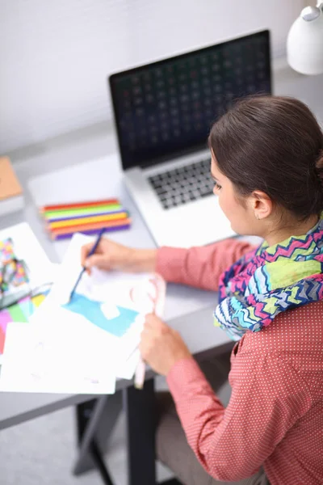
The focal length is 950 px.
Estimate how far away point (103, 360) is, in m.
1.709
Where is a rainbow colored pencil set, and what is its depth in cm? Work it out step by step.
Position in the image: (85, 217)
Endpoints: (44, 221), (128, 214)
Span in the image = sqrt((128 - 44)**2 + (221 - 214)**2) = 84 px
Physical span ~ 17.1 cm
Depth = focal length * physical span / span in the image = 950 * 17.1 / 84 = 193.4 cm
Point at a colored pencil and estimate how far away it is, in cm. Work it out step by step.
Position in the image: (80, 216)
Endpoints: (44, 219), (123, 211)
Span in the image = sqrt((123 - 44)**2 + (219 - 211)**2) = 79 px
Physical span ~ 16.1 cm
Depth = focal length * physical span / span in the image = 950 * 16.1 / 79 = 193.6 cm
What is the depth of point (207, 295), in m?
1.824
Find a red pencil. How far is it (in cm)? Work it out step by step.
Position in the image: (78, 204)
Endpoints: (39, 209), (119, 200)
Span in the image = sqrt((119 - 39)**2 + (209 - 200)**2) = 81 px
Physical span ~ 16.3 cm
Depth = focal length * physical span / span in the image = 950 * 16.3 / 81 = 191.2 cm
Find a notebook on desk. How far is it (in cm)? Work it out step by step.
Position in the image: (182, 132)
Endpoints: (153, 236), (207, 47)
Span in the image = sqrt((207 - 153)**2 + (236 - 47)**2) = 197 px
Physical span ~ 40.8 cm
Depth = focal length * physical span / span in the image = 950 * 40.8 / 197 = 196.8 cm
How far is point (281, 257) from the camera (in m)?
1.582
